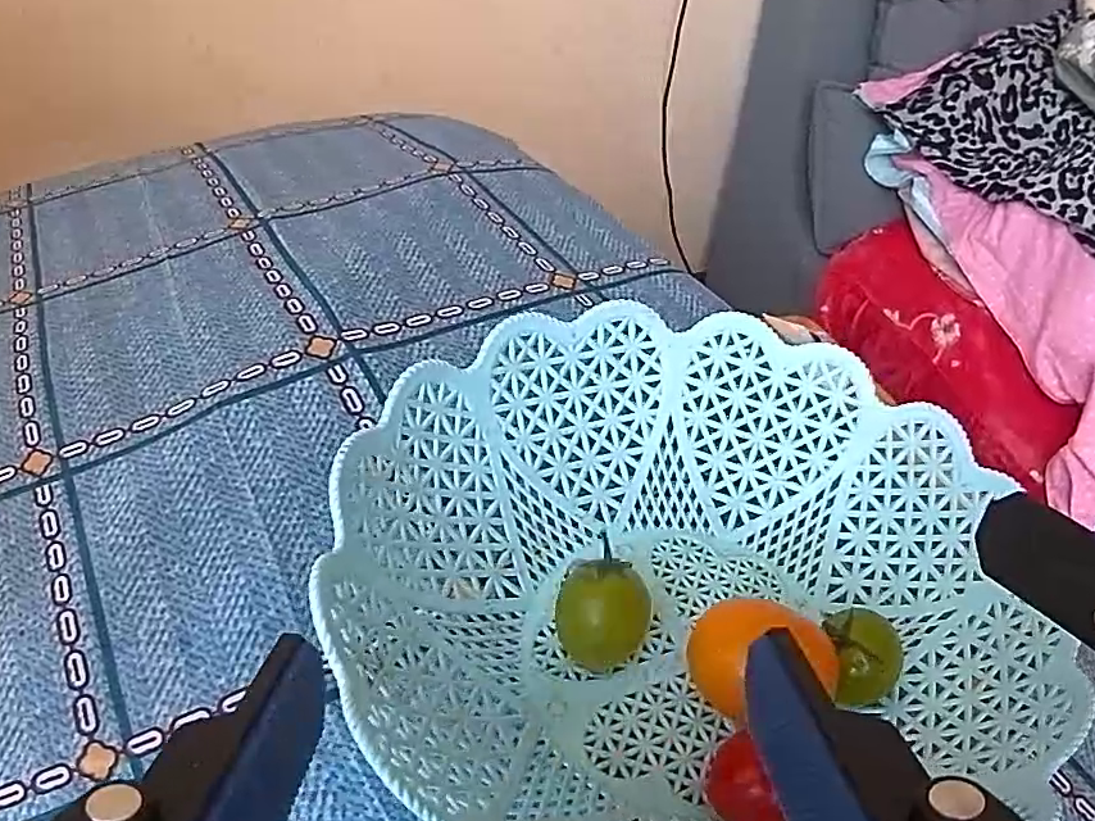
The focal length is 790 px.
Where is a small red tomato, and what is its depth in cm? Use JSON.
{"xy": [737, 783], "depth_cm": 18.2}
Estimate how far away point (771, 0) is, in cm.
130.3
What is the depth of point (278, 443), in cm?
28.5
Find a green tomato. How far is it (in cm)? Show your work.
Pixel: (603, 603)
Opposite edges: (564, 649), (639, 575)
Size in pixels = √((639 - 564)² + (649 - 575)²) = 105 px
Physical size ≈ 3.0 cm
Depth = focal length · physical size / size in pixels = 790 · 3.0 / 105 = 22.6 cm
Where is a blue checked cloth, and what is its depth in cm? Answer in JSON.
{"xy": [126, 372], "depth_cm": 30.3}
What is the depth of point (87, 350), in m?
0.309
